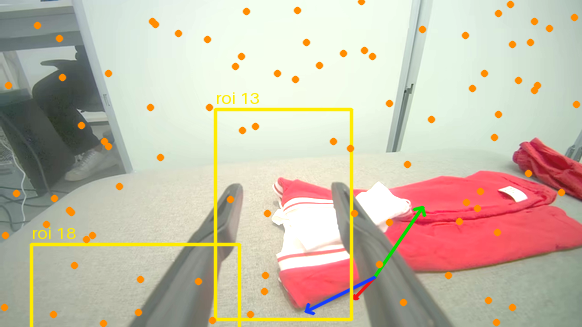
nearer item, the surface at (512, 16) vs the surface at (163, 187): The surface at (163, 187)
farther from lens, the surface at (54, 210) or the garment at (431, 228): The surface at (54, 210)
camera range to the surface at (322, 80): 73 cm
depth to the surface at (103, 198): 38 cm
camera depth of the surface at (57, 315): 19 cm
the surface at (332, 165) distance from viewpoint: 47 cm
